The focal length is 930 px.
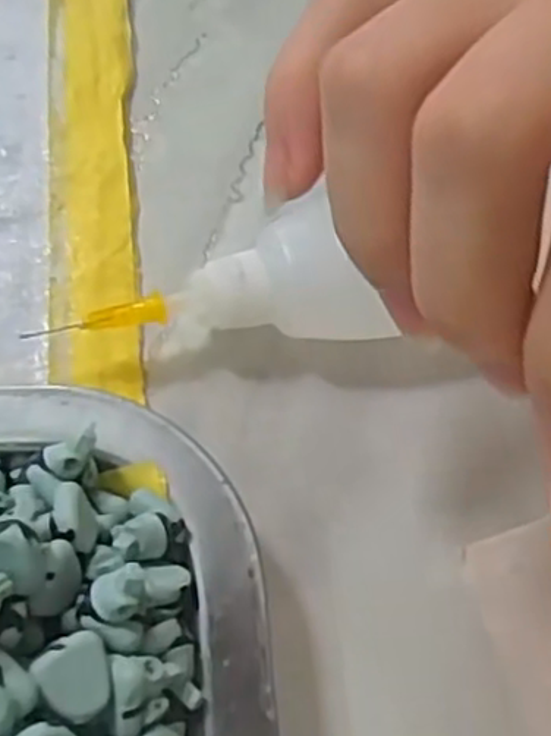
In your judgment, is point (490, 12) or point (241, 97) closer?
point (490, 12)

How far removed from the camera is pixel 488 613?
196mm

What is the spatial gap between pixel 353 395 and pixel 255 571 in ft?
0.18

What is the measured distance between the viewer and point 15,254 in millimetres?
211

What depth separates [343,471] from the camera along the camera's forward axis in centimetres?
20.4

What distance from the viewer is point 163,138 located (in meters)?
0.23

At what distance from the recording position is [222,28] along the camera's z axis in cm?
25.4

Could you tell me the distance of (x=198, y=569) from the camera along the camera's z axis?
6.73 inches

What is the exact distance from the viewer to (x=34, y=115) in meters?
0.23

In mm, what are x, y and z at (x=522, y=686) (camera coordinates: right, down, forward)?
(47, 61, 191)

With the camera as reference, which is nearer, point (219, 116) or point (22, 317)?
point (22, 317)

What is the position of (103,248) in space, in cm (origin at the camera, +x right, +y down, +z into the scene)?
(-4.1, -2.8, 21.5)

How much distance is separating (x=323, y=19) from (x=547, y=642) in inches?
5.01

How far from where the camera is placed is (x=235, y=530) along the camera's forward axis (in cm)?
17.5

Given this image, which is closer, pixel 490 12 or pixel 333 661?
pixel 490 12

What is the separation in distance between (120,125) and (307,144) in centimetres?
9.6

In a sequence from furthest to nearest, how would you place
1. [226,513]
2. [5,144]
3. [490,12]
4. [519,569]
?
[5,144], [519,569], [226,513], [490,12]

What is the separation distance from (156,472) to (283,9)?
14.8 cm

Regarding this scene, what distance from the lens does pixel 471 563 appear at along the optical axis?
0.653 ft

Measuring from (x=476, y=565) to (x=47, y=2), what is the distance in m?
0.18

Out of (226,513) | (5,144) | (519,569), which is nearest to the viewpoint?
(226,513)

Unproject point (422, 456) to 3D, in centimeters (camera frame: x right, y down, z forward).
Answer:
(3.1, 1.9, 20.7)

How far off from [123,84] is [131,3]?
3.0 centimetres
